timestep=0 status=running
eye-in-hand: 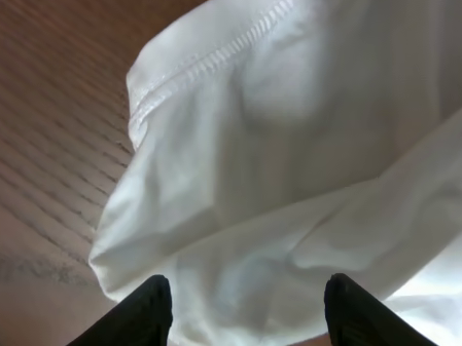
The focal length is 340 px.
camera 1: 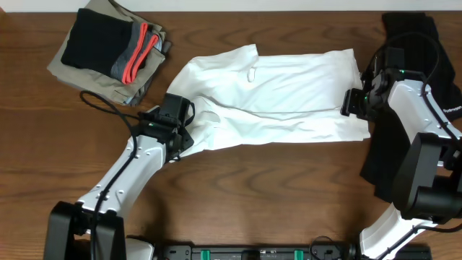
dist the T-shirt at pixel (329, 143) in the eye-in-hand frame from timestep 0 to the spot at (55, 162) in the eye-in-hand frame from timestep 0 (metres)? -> approx. 0.112 m
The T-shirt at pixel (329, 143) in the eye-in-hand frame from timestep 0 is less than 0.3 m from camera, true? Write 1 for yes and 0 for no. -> 1
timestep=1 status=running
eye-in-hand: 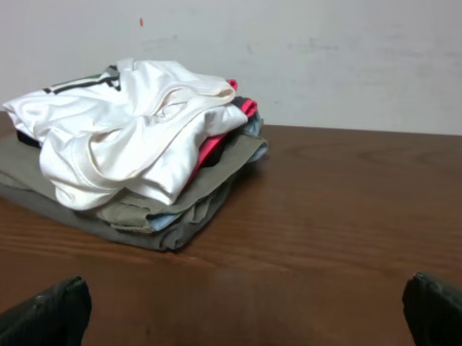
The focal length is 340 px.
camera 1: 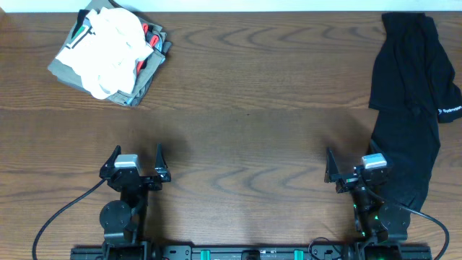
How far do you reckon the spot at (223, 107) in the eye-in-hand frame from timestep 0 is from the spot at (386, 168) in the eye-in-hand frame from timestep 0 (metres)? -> approx. 0.070 m
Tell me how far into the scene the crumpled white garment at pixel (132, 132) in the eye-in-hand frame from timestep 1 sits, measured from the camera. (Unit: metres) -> approx. 0.320 m
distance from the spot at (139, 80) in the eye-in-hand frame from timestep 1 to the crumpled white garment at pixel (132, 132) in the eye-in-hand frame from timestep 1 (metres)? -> approx. 0.127 m
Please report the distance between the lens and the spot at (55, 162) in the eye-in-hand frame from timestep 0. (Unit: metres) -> approx. 0.139 m
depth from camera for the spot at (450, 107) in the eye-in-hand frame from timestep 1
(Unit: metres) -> approx. 0.578 m
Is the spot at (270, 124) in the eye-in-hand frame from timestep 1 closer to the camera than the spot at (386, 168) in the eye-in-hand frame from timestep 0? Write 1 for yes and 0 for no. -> 0
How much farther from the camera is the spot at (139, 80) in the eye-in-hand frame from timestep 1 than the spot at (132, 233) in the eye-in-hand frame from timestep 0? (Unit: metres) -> 0.284 m
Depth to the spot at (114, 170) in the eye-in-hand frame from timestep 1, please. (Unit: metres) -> approx. 0.294 m
